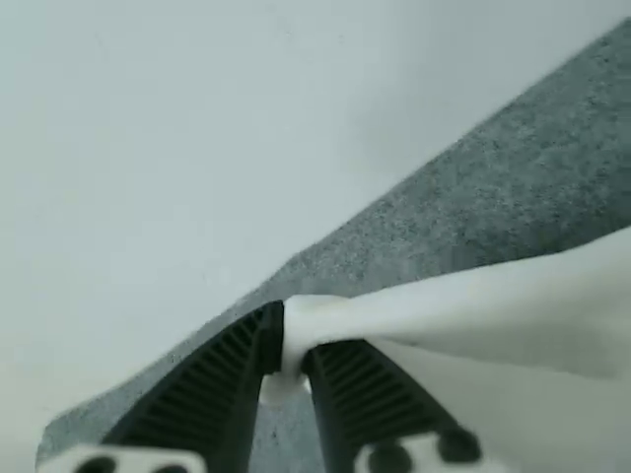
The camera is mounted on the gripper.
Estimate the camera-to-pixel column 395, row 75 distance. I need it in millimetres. The camera is 314 millimeters from pixel column 395, row 75.
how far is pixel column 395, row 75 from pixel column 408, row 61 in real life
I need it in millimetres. That's roughly 12 millimeters.
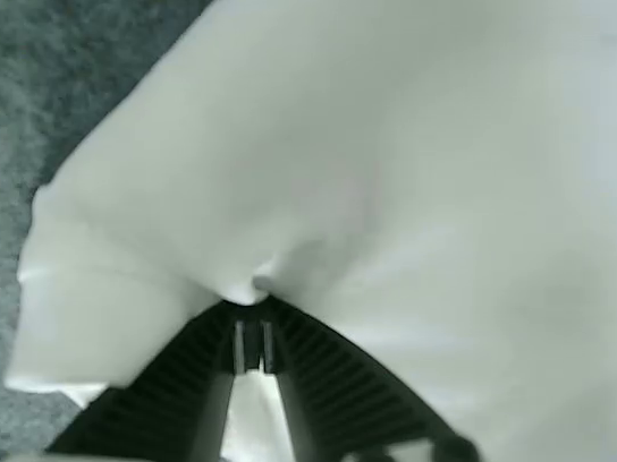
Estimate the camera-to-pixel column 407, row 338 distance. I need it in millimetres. The camera is 180 millimeters from pixel column 407, row 338.
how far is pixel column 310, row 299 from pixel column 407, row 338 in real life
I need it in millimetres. That's roughly 40 millimeters.
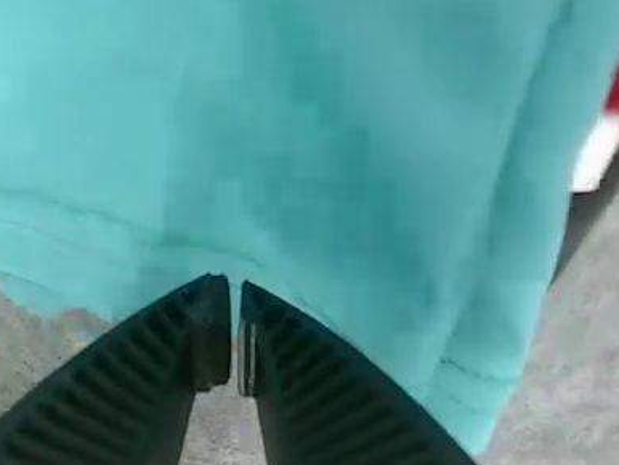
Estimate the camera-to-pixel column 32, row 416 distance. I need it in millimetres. The camera is 94 millimeters from pixel column 32, row 416.
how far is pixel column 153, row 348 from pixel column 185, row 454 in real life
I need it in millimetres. That's roughly 135 millimeters.
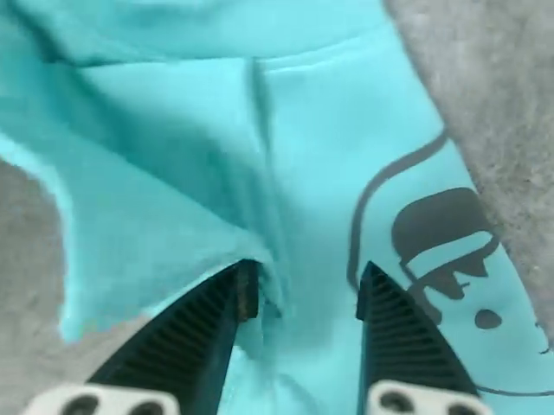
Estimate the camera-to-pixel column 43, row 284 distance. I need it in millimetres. The camera is 157 millimeters from pixel column 43, row 284.
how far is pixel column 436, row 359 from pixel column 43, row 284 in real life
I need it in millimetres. That's roughly 149 millimeters.
